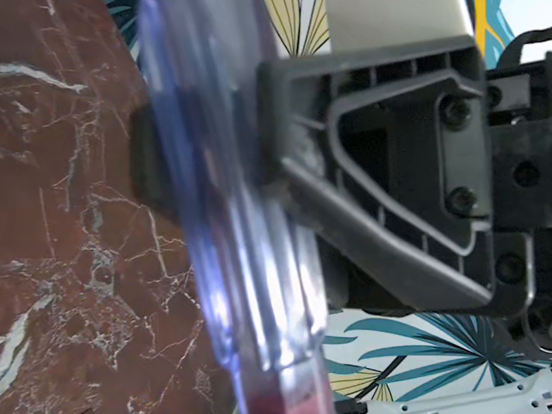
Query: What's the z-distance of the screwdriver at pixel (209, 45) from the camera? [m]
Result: 0.067
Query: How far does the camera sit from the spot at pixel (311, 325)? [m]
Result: 0.078
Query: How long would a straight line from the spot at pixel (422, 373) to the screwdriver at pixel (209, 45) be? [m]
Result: 0.764
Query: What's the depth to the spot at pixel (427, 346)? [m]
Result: 0.717
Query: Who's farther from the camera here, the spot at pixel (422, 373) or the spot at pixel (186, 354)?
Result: spot at pixel (422, 373)
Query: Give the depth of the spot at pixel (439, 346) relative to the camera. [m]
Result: 0.711
